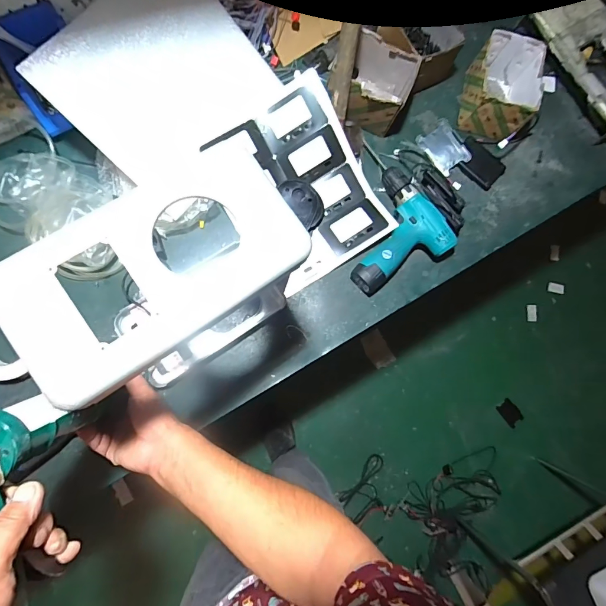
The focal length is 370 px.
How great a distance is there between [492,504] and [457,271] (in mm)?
1099

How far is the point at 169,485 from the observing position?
0.410 meters

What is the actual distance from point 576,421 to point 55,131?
187.4 cm

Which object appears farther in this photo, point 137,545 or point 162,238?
point 137,545

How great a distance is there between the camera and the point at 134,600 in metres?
1.124

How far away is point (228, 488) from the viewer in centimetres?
38.3

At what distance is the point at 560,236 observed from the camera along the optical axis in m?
1.432

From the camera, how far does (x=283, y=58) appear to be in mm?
703

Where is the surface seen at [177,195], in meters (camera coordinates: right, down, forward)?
(-0.115, -0.099, 0.338)

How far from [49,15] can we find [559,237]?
1651 mm

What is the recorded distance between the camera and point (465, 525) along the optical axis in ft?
4.328

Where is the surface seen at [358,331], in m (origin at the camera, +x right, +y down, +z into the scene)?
(0.098, 0.050, 0.658)

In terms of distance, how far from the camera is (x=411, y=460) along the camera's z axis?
1.322 m

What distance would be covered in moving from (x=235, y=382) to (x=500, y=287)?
3.767ft

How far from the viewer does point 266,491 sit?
1.229 ft

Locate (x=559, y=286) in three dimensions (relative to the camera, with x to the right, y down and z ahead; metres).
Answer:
(0.977, -0.062, 1.404)

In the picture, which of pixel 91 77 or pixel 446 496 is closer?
pixel 91 77

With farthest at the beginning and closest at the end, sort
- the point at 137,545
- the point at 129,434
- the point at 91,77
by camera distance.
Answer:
the point at 137,545 > the point at 91,77 > the point at 129,434

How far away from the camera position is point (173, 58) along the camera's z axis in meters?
0.573

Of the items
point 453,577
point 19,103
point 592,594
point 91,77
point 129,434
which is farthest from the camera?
point 453,577

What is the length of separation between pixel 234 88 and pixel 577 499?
67.42 inches

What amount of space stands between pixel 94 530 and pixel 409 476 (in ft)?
3.507

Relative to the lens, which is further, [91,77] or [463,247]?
[463,247]
